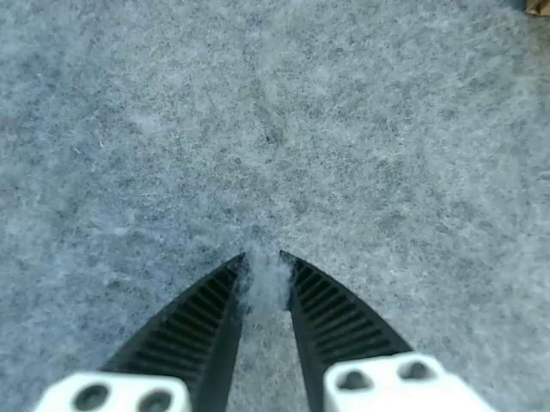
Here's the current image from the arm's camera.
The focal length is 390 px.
- pixel 135,65 depth from viewpoint: 14.9 centimeters
- distance pixel 267,234 to pixel 426,45: 9.1 centimeters
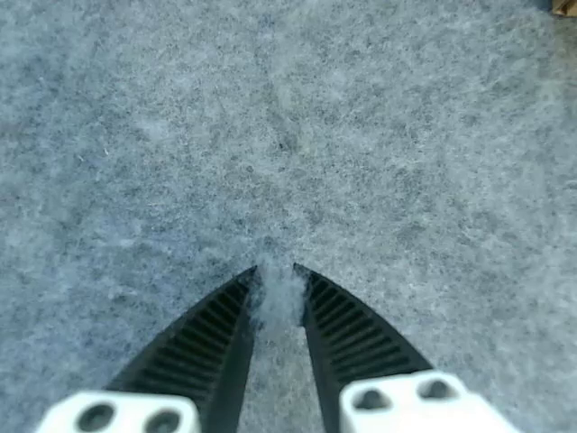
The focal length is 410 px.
- pixel 265,116 depth from viewpoint: 14.5 centimeters
- distance pixel 262,385 to pixel 85,278: 7.1 centimeters
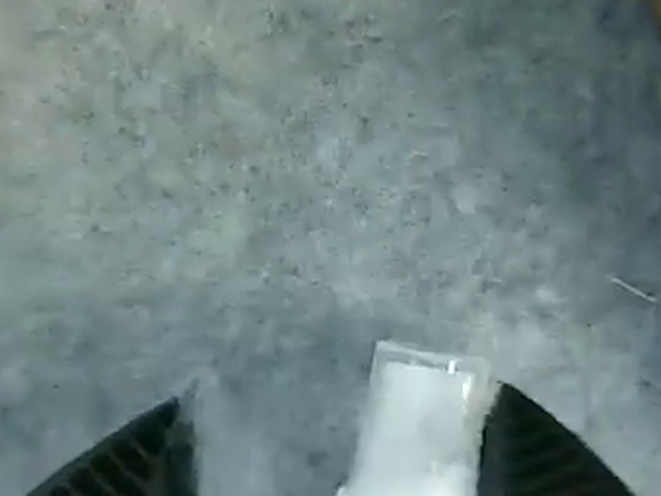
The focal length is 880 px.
- pixel 140,207 depth from viewpoint: 14.8 centimeters
- distance pixel 140,207 to pixel 418,273: 4.8 centimeters
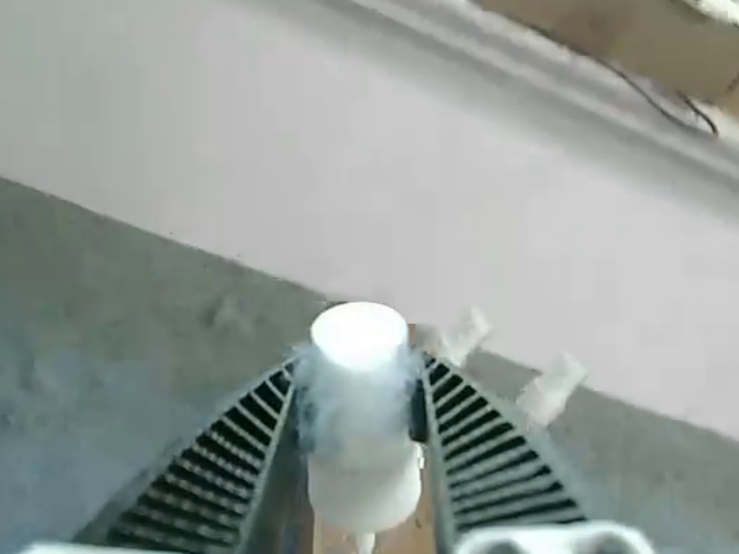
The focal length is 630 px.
- pixel 23,309 depth from viewpoint: 41.2 centimeters
- distance pixel 23,158 to pixel 23,309: 14.8 centimeters
